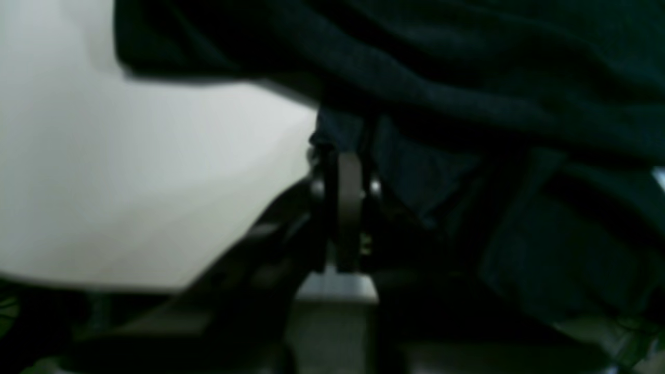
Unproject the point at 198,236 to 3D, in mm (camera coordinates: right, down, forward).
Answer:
(-58, 20, 118)

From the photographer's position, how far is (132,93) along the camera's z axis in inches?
4.55

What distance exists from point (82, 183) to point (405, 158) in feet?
0.439

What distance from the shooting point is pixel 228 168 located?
0.119 m

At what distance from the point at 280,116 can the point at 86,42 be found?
84 mm

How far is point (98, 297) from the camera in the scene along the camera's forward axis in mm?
114

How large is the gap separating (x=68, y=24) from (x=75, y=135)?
0.046 metres

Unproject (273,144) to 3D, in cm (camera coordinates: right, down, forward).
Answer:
(-2.8, -2.0, 12.1)

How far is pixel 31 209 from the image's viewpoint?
0.111 m

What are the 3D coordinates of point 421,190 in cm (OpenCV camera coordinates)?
(3.6, 0.0, 12.3)

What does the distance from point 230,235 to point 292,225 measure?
50 mm

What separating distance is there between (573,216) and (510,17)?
0.312ft

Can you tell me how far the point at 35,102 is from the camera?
11.2 centimetres

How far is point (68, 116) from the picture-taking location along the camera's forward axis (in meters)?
0.113

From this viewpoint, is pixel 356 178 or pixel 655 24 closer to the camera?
pixel 356 178

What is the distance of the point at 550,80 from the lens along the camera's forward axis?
127 mm

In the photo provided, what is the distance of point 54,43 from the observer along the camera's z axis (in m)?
0.113

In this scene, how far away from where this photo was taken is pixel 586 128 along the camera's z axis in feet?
0.405

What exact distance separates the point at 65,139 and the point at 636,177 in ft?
0.828

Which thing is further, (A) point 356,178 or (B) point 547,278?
(B) point 547,278
